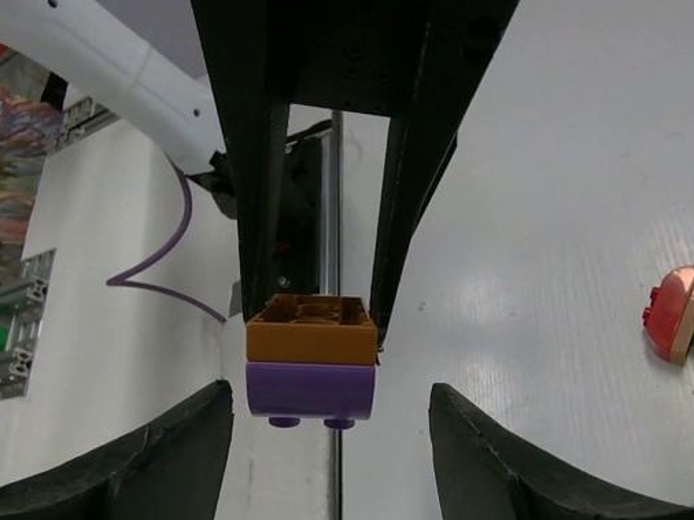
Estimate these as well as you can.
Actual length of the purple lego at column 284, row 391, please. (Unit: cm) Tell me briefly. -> close to 3.1cm
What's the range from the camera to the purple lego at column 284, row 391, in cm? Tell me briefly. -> 13.4cm or so.
